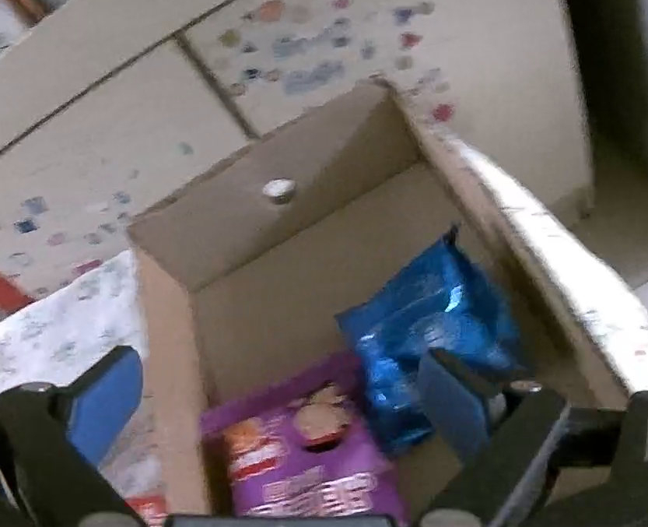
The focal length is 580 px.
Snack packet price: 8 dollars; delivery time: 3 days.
Q: Checking: how far is the purple snack packet seen at (309,452) from my camera right now? No need to be exact.
A: 26 cm
Q: Can you tell how far the cardboard box seen at (286,233) is from the camera? No need to be exact.
A: 38 cm
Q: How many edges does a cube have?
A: A cube has twelve edges.
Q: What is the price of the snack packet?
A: The snack packet costs 8 dollars.
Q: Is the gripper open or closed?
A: The gripper is open.
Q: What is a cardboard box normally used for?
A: Storing or carrying things.
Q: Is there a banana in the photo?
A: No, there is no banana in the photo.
